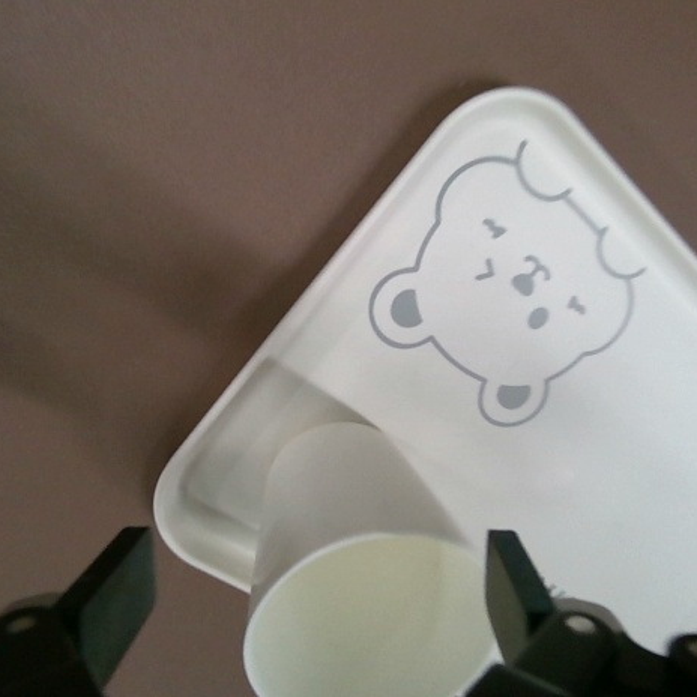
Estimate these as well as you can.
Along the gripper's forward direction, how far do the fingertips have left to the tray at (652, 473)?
Approximately 11.1 centimeters.
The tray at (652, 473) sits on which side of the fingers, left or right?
Right.
